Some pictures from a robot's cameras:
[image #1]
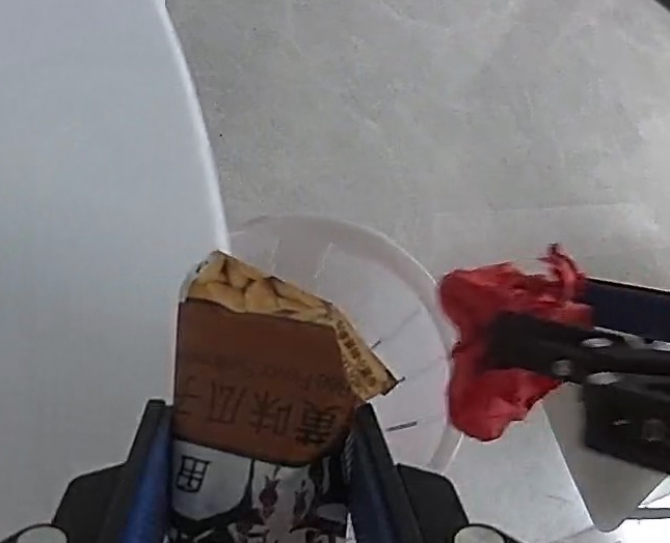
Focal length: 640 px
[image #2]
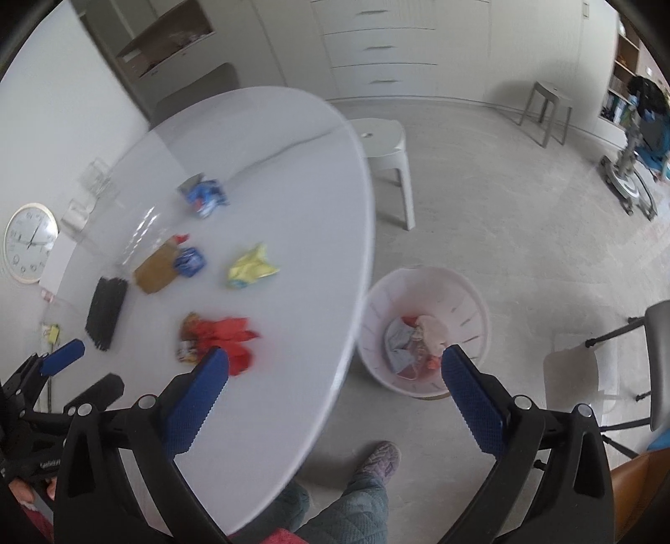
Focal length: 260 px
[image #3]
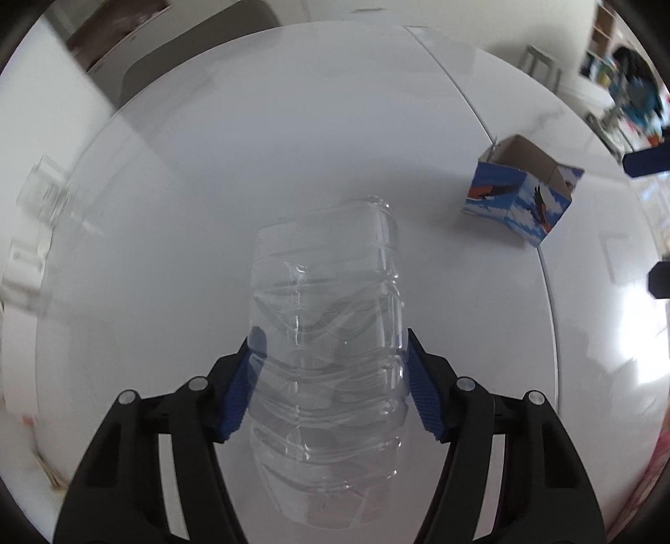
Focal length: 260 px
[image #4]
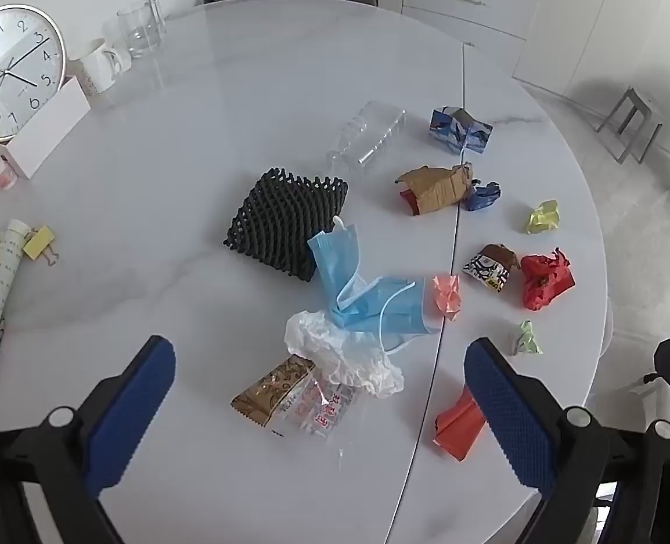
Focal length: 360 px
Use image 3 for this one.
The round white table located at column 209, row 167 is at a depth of 0.207 m.
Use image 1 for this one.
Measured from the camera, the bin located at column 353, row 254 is 0.533 m away.
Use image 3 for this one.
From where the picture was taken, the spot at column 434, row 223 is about 0.153 m away.
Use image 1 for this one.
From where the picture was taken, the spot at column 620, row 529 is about 1.064 m away.
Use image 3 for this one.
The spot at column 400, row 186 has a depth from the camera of 0.165 m.
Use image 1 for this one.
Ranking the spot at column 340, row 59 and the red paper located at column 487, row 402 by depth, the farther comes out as the spot at column 340, row 59.
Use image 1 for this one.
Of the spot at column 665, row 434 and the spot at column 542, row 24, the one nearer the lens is the spot at column 665, row 434.
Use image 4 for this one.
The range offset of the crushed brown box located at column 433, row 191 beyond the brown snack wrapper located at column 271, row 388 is 0.112 m.
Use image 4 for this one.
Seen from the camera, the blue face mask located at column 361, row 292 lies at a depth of 0.325 m.
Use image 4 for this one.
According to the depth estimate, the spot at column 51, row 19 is 0.370 m from the camera.
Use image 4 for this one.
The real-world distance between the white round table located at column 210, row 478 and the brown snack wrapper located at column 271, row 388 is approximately 0.117 m.
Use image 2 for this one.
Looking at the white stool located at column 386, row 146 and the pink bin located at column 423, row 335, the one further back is the white stool.
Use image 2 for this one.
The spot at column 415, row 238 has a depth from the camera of 1.116 m.
